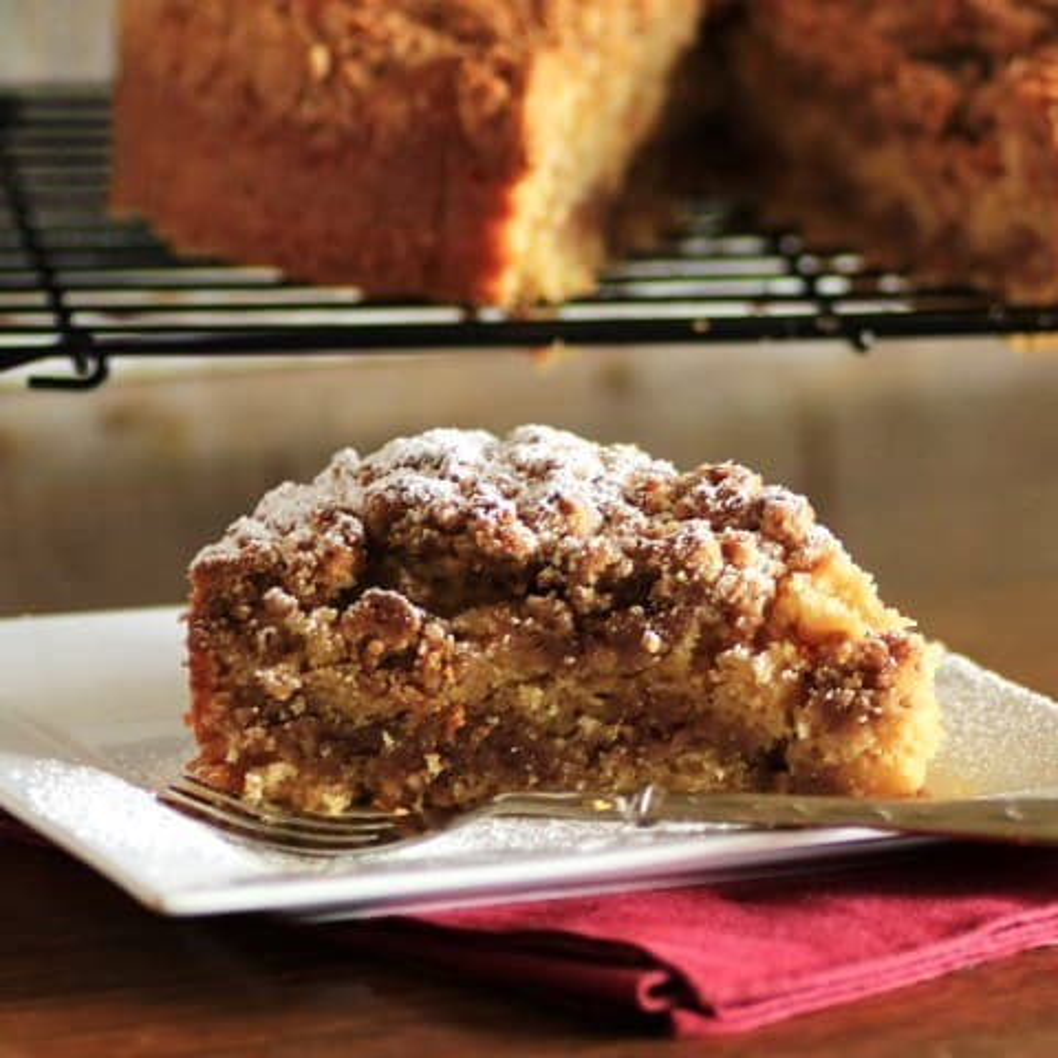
Tell me the distance between the camera and the fork tines. Use metres.
0.590
How far from the camera would you say the point at <726, 477> is, in metres?
0.634
Please determine how far apart the point at <854, 655> and the point at <362, 646> are. Use metres.
0.079
How far from the camera would you say the point at <362, 646> is, in metres?
0.612
How far does the camera sit from the point at <16, 856>, in metres?
0.611
What depth would a depth sensor at the camera report for the point at <854, 655>, in metres?
0.608
